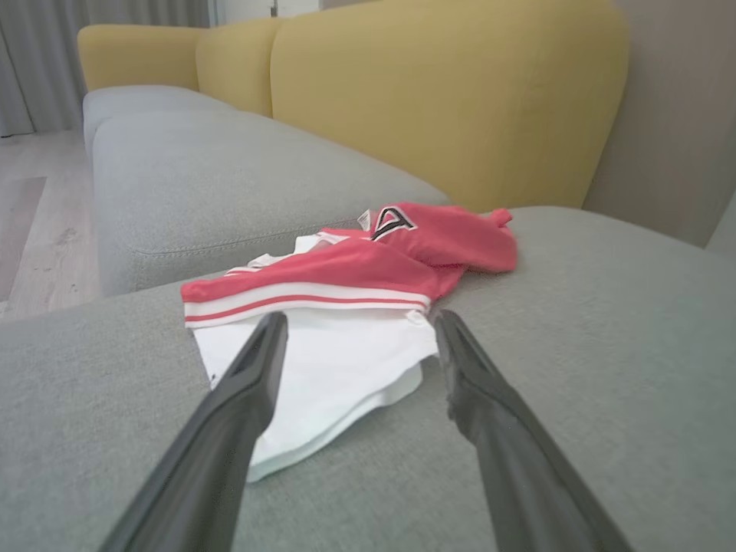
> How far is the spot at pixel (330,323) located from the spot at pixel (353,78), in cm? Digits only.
89.1
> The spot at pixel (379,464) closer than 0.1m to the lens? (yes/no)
No.
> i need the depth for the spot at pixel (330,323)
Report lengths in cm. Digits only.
23.0
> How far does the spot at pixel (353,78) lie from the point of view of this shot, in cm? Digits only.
95.2
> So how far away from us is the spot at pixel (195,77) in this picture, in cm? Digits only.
223.8
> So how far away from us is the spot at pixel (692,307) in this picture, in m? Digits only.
0.301
